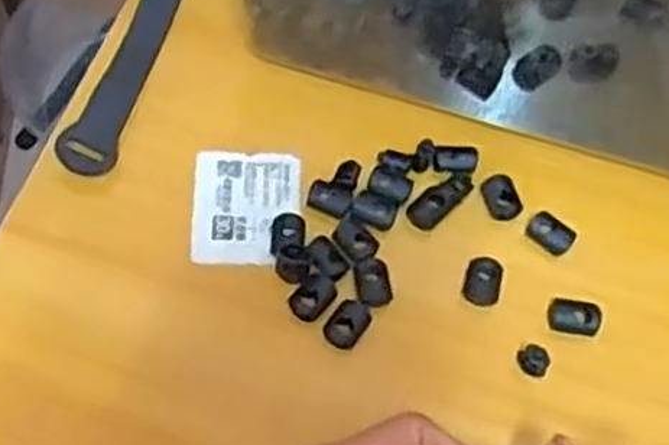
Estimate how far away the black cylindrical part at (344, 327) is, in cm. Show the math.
Opposite edges: (361, 302), (332, 346)
Real size ≈ 2.3 cm
Apparent size = √((361 - 332)² + (346 - 302)²) = 53 px
Focal length ≈ 950 px
Distance from the camera = focal length × real size / apparent size = 950 × 2.3 / 53 = 41.2 cm
